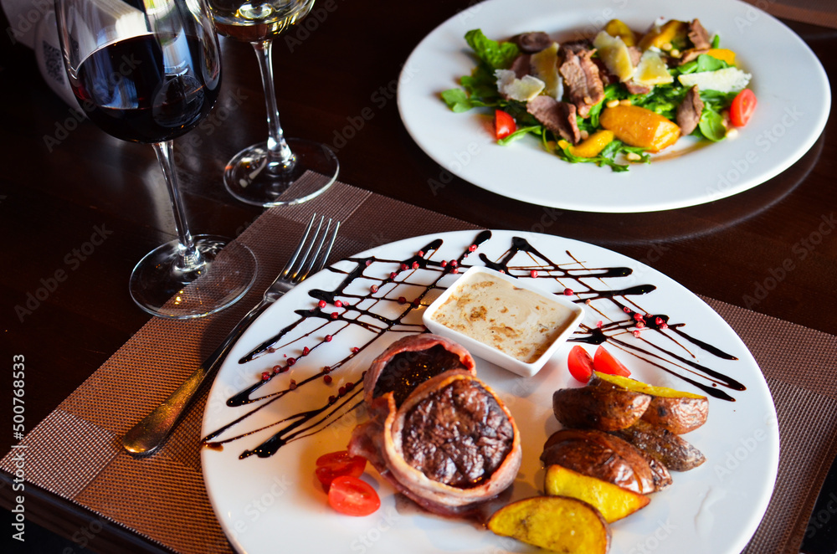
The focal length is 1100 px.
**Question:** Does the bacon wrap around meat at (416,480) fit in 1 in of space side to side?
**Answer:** No

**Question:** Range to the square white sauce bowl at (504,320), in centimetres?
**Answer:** Approx. 56.2 cm

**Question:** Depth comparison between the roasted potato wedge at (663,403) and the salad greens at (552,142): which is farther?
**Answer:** The salad greens

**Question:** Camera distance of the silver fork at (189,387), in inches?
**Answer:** Approx. 21.6 in

